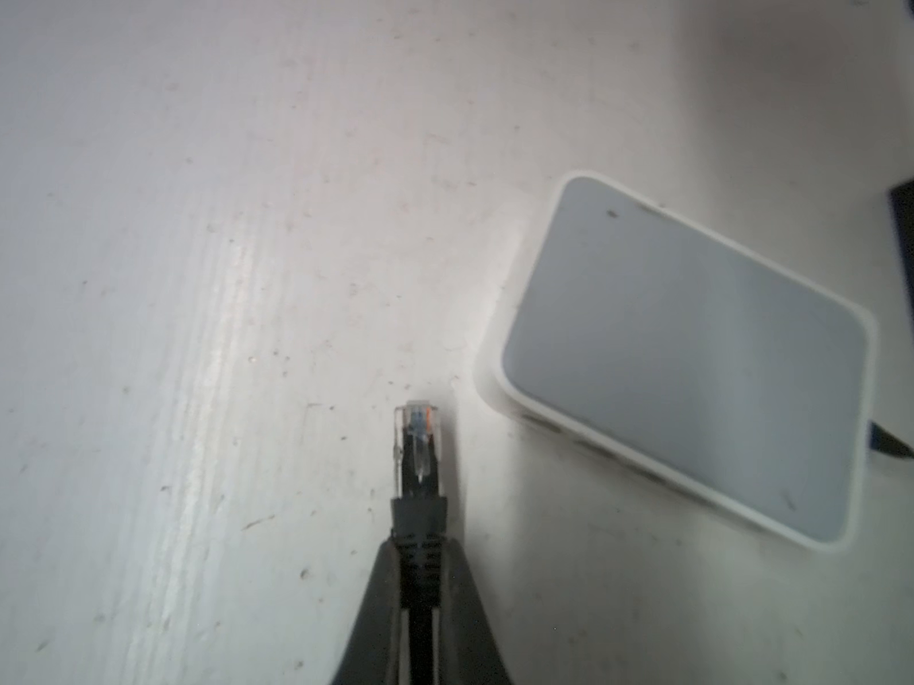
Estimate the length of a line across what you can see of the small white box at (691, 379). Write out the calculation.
True size ≈ 7.0 cm
Edge pixels: (650, 473), (749, 250)
Size in the image = sqrt((749 - 650)^2 + (473 - 250)^2) = 244 px
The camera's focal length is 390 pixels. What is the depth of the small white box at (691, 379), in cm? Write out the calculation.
Depth = focal length * true size / size in the image = 390 * 7.0 / 244 = 11.2 cm
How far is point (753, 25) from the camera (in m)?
0.167
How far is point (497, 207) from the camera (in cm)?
13.3
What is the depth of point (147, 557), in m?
0.100
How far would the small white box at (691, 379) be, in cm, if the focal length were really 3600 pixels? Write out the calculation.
Depth = focal length * true size / size in the image = 3600 * 7.0 / 244 = 103.3 cm
